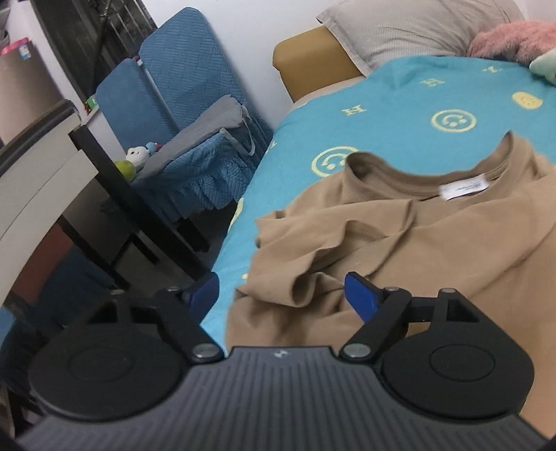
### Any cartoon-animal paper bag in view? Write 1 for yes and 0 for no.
0

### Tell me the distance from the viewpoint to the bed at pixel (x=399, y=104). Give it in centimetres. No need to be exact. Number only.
42

